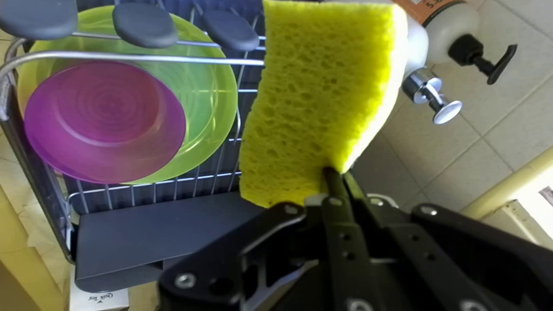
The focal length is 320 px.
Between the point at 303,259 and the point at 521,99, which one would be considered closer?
the point at 303,259

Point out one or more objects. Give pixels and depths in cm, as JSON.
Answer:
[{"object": "purple bowl", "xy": [108, 125], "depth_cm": 31.0}, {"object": "green plate", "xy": [211, 108], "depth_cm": 36.7}, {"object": "yellow sponge", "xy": [319, 95], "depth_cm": 14.6}]

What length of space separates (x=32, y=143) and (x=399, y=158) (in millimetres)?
426

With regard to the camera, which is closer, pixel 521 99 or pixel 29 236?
pixel 521 99

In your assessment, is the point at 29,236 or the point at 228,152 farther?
the point at 29,236

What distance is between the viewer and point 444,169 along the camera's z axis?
0.40 meters

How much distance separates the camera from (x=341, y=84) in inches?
5.49

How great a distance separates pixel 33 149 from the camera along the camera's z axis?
250 mm

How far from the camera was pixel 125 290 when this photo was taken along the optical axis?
0.61 m

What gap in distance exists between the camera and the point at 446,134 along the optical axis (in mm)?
396

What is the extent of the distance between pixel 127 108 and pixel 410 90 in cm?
27.5

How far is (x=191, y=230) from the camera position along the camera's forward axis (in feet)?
1.54

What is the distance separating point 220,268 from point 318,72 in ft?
0.31

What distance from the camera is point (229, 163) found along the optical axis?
49.8 centimetres

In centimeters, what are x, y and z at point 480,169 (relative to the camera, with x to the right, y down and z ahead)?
(23.2, 1.5, 36.7)

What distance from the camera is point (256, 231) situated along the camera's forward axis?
0.11 meters

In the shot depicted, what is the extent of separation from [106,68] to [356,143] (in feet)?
0.80

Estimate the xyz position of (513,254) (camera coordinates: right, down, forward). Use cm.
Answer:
(7.1, 3.0, 9.6)
